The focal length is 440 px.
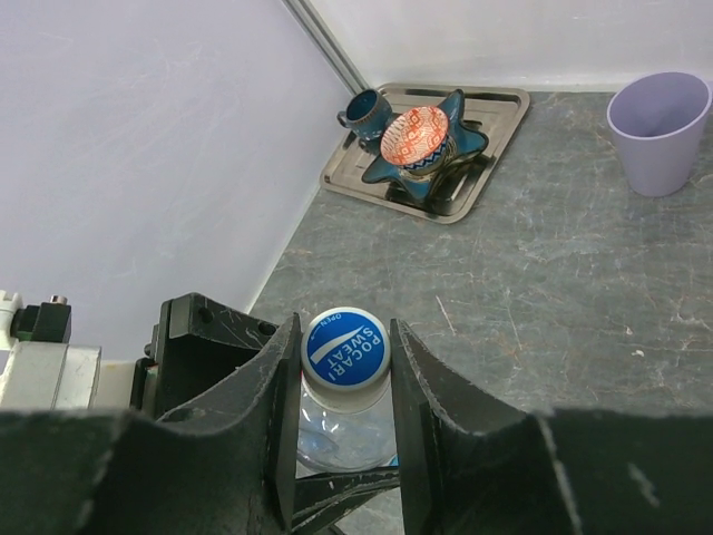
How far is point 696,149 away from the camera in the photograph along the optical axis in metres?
0.457

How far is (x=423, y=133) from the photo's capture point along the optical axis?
70.3 cm

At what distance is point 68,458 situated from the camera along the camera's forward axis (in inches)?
1.25

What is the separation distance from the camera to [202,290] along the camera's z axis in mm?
827

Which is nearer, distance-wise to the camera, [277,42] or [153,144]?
[153,144]

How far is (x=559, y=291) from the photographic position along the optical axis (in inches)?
21.11

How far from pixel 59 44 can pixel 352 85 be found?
541mm

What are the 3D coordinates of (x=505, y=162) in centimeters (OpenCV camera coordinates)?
(23.0, -16.2, 66.2)

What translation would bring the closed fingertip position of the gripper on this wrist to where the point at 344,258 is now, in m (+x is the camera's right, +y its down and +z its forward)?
(-0.015, -0.039, 0.608)

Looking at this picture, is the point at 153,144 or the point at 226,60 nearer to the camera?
the point at 153,144

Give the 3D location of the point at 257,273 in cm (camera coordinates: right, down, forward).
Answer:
(-19.4, 1.1, 87.6)

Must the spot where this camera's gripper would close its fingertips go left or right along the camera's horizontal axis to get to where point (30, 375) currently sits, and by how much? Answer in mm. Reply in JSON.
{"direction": "left", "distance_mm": 94}

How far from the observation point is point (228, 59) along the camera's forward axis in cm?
75.1

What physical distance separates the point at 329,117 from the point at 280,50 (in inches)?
6.72

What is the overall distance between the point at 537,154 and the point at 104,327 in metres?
0.737

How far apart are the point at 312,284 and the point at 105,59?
0.463 metres

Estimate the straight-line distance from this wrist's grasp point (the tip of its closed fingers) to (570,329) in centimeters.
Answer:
44.6

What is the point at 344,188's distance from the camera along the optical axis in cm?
83.2

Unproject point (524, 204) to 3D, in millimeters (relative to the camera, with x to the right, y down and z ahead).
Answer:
(240, -90, 614)

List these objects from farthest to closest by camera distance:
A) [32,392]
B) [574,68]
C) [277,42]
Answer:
[277,42] > [574,68] > [32,392]

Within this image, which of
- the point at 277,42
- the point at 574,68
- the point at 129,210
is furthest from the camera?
the point at 277,42

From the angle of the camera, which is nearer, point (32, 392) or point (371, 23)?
point (32, 392)

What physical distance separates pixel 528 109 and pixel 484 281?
0.974ft

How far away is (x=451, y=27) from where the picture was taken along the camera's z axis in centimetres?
69.8

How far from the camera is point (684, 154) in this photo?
17.63 inches

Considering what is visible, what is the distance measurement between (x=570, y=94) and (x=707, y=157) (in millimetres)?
214

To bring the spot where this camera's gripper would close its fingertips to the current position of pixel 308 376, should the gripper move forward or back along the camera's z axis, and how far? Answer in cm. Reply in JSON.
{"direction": "back", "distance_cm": 5.4}
